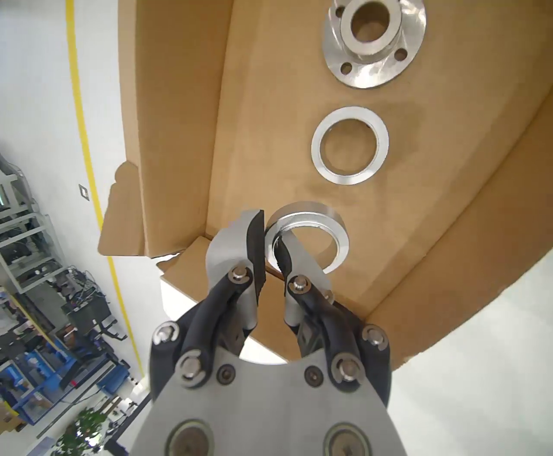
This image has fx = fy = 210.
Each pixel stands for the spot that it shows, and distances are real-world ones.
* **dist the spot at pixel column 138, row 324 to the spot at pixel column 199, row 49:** 3.20 m.
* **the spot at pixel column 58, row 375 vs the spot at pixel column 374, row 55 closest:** The spot at pixel column 374, row 55.
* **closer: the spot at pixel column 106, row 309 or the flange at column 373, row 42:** The flange at column 373, row 42.
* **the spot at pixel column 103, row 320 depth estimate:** 2.71 m.
